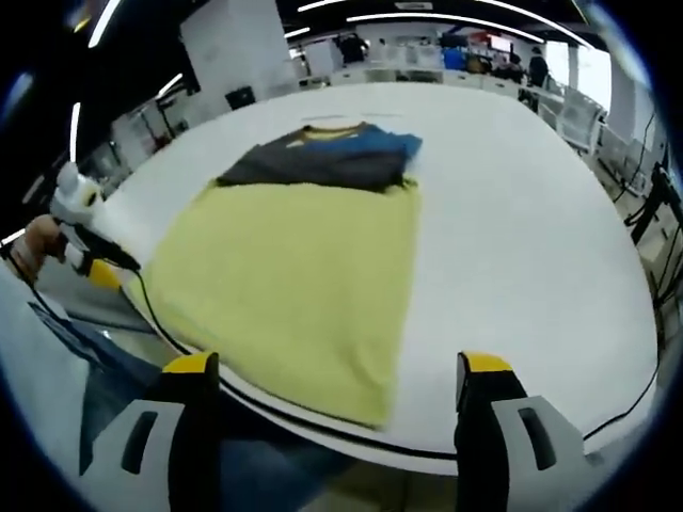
The spot at pixel (x=346, y=81) has a depth from the camera of 1.85 m.
The spot at pixel (x=466, y=362) has a depth from the camera of 0.08 m.
Relative to the camera, the white table @ (x=512, y=224) sits at a depth of 0.18 m.
